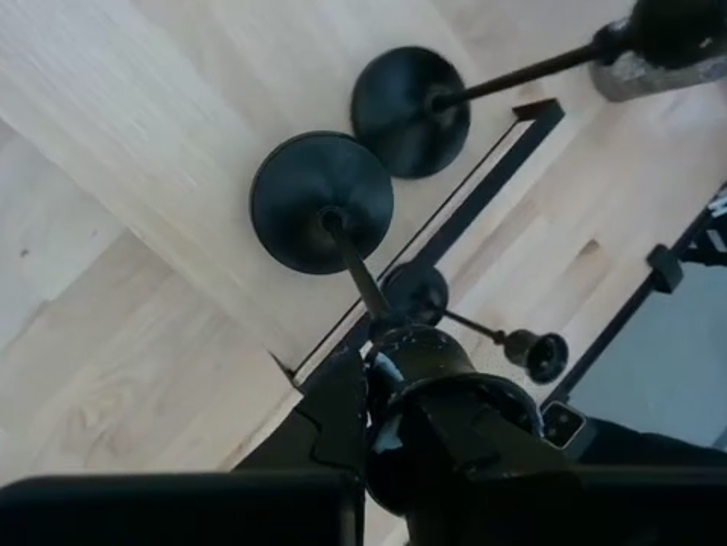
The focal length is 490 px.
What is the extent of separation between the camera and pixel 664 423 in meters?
1.984

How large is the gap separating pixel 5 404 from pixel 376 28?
0.354 meters

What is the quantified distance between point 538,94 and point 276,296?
1.156 ft

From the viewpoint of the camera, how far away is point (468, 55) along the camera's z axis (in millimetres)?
279

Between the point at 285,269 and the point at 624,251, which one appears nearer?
the point at 285,269

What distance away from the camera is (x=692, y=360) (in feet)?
6.519

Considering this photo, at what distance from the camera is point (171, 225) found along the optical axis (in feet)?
0.745

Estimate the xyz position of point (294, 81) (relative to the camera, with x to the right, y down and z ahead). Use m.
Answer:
(-0.034, -0.095, 0.241)

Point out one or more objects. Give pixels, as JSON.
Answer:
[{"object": "stem", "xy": [356, 273]}]

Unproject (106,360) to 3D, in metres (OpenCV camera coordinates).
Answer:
(-0.195, 0.066, 0.356)

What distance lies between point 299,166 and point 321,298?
7.5 cm

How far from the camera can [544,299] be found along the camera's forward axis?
51.6 cm

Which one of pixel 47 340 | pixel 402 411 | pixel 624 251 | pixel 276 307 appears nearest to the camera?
pixel 402 411

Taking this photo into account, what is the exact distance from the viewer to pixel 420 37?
265 millimetres

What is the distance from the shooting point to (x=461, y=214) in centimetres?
24.9

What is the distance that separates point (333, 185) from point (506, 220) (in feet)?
0.984

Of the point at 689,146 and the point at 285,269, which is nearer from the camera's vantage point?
the point at 285,269

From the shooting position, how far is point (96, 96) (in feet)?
0.679
